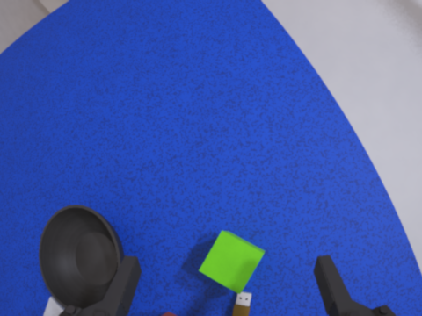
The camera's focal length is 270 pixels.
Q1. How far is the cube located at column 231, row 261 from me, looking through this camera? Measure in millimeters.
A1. approx. 195 mm

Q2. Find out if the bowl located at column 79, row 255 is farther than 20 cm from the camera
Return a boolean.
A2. true

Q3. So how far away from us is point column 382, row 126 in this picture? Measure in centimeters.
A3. approx. 100.3 cm

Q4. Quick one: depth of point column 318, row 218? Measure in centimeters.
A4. approx. 22.4 cm

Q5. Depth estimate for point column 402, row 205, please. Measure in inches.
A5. approx. 35.1 in

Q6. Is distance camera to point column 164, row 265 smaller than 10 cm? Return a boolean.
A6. false

